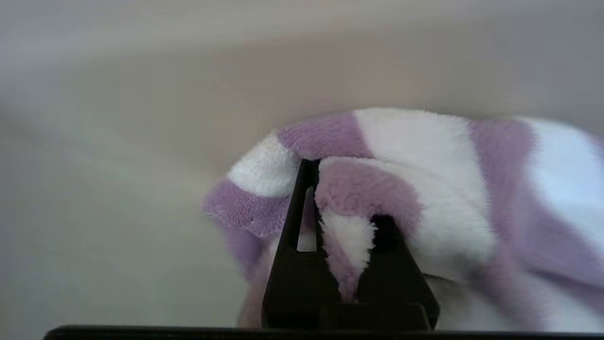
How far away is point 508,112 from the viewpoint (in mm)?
129

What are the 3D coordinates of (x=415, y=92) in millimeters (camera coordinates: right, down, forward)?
(46, -33, 123)

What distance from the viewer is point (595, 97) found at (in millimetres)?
121

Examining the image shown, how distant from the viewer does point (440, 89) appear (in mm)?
123

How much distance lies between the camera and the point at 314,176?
117 millimetres

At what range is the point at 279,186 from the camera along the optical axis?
0.125 meters

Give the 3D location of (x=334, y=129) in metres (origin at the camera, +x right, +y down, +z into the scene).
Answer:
(0.012, -0.017, 0.117)

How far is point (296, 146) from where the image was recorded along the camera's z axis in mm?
119

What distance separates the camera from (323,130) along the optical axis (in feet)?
0.386

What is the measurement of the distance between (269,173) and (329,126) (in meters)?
0.030

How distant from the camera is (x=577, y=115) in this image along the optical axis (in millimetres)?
128

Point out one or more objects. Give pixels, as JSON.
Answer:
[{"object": "sink basin", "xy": [118, 189]}]
